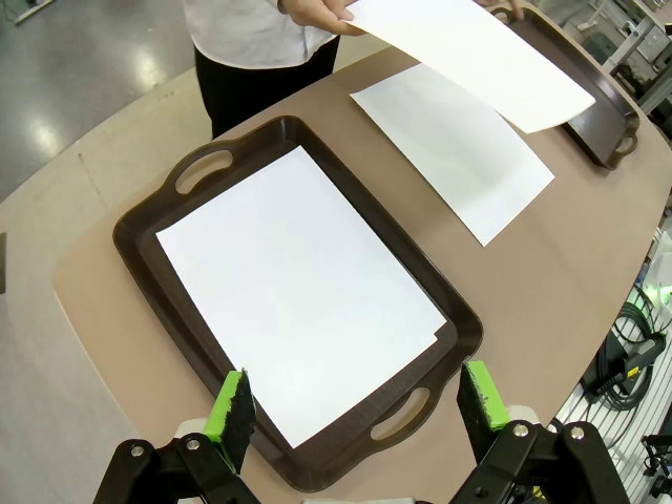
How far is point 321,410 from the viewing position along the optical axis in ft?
1.33

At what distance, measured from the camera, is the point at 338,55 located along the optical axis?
164.0 cm

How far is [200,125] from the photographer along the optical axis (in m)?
1.38

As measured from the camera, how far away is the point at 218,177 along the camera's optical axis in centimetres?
46.1

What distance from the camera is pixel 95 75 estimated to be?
1.38 metres

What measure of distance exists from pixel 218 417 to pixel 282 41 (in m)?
0.56

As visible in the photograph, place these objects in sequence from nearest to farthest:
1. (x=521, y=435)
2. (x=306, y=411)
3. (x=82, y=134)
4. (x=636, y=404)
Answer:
(x=521, y=435) < (x=306, y=411) < (x=636, y=404) < (x=82, y=134)

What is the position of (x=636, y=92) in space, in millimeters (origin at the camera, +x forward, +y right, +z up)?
(2071, 2314, 1383)

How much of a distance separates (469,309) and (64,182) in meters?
1.56

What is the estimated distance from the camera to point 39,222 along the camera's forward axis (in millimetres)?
1169

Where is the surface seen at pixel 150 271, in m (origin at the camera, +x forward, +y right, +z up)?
(0.413, -0.227, -0.002)

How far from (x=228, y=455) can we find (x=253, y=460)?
32.4 cm

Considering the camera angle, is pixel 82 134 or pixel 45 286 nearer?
pixel 45 286

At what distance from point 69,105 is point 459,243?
1796mm

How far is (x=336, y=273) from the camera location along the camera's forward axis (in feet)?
1.48

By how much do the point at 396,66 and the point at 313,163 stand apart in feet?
0.82

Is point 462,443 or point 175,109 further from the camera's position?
point 175,109

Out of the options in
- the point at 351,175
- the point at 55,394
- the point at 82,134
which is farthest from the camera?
the point at 82,134

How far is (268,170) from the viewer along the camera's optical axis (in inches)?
18.64

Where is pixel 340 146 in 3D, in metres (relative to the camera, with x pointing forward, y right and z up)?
(0.503, 0.000, 0.170)

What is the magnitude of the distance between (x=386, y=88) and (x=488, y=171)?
0.20m

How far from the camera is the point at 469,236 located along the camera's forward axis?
19.49 inches
